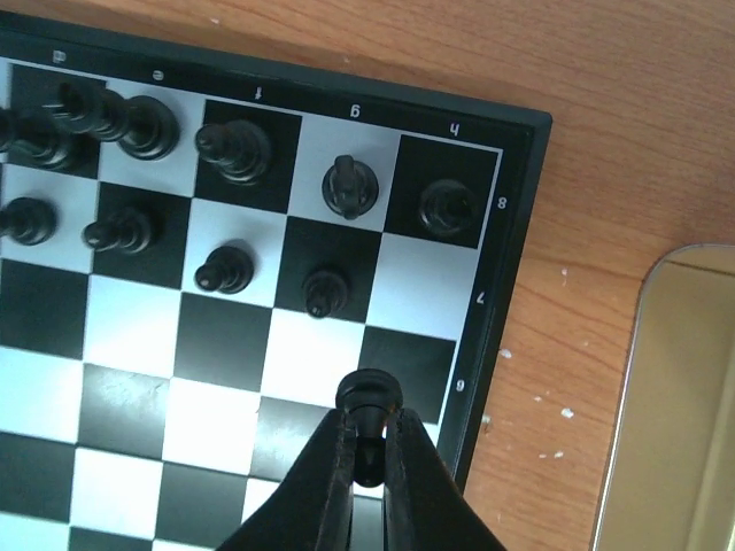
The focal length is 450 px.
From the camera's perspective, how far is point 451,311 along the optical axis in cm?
15.1

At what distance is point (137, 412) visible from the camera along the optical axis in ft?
0.519

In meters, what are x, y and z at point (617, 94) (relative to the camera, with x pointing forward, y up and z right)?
(0.154, 0.062, 0.087)

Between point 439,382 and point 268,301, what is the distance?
6.5 cm

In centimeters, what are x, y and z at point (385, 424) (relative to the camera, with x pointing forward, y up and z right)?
(9.3, -3.1, 0.4)

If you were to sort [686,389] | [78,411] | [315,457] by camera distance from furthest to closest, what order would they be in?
1. [78,411]
2. [686,389]
3. [315,457]

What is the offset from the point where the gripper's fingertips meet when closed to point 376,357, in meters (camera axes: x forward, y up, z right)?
(0.058, 0.004, 0.002)

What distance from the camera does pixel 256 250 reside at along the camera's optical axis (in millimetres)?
148

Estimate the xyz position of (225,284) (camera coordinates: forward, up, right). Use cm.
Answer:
(13.7, -0.3, -4.3)

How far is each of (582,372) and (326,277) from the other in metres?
0.105

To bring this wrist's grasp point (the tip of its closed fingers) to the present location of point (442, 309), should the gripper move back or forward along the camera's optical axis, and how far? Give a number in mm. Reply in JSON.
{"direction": "forward", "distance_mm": 55}

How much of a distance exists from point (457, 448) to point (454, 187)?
9.1cm

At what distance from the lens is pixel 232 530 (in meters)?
0.161

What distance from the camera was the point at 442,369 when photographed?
0.507ft

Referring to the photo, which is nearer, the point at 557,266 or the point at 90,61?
the point at 90,61

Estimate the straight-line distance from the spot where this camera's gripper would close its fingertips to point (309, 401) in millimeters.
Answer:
66

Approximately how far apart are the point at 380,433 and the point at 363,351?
0.209ft

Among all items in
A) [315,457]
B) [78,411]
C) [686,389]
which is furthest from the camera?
[78,411]

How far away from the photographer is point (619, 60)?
15.3 cm

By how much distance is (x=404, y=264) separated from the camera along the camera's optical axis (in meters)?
0.149

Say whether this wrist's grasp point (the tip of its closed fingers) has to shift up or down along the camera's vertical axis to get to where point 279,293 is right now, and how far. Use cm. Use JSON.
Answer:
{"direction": "up", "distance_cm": 2.6}

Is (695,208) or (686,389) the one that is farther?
(695,208)

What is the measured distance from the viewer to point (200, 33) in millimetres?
154

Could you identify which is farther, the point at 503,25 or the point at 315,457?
the point at 503,25

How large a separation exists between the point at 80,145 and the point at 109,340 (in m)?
0.066

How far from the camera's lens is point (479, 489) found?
0.179 m

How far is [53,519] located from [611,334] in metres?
0.220
